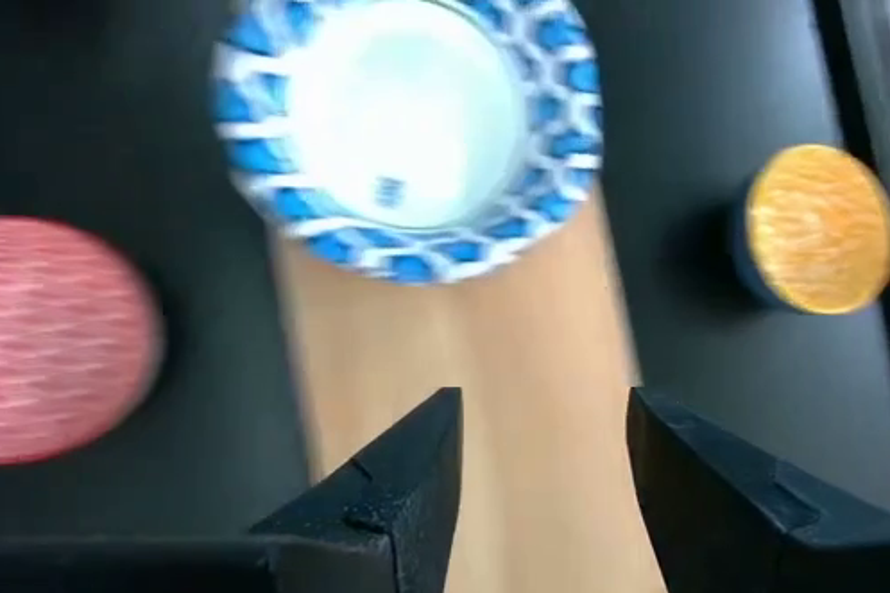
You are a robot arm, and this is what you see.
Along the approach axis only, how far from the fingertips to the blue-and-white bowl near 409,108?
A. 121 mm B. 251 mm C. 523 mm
B

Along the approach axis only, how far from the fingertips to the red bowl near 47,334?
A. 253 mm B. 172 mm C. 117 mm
B

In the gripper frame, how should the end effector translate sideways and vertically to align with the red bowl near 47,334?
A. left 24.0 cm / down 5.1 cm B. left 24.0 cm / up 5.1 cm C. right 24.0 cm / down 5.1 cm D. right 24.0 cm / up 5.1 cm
A

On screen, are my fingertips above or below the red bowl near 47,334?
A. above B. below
B

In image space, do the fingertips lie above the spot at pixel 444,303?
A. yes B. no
B

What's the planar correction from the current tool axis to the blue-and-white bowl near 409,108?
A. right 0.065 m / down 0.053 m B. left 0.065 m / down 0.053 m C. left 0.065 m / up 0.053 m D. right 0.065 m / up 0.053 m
C

